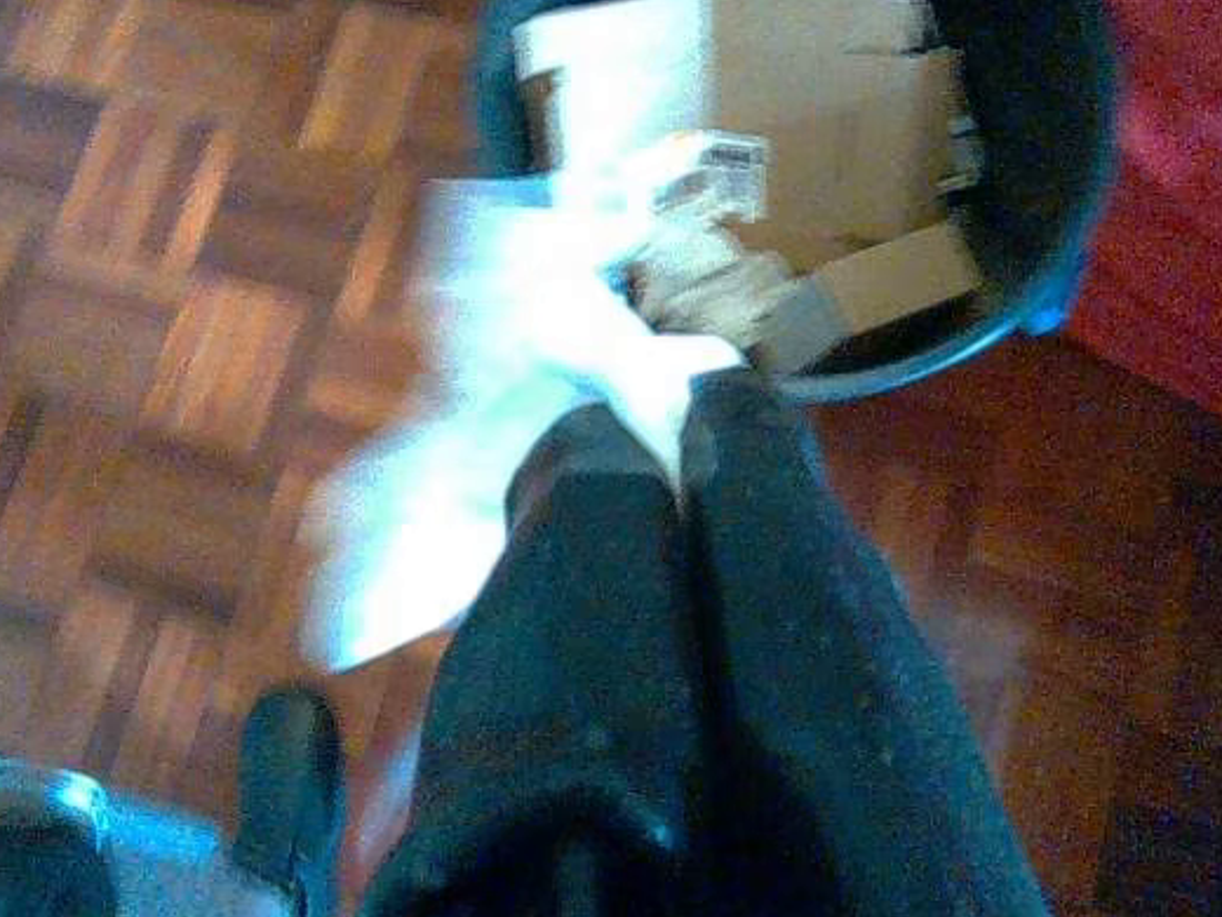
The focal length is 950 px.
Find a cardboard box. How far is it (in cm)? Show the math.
Pixel: (870, 290)
Opposite edges: (759, 341), (967, 247)
Size in the image = √((967 − 759)² + (341 − 247)²) = 228 px
True size ≈ 12.0 cm
Distance = focal length × true size / size in the image = 950 × 12.0 / 228 = 50.0 cm
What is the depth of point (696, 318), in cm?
55.3
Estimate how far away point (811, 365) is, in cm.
51.2
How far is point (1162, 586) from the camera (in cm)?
66.2
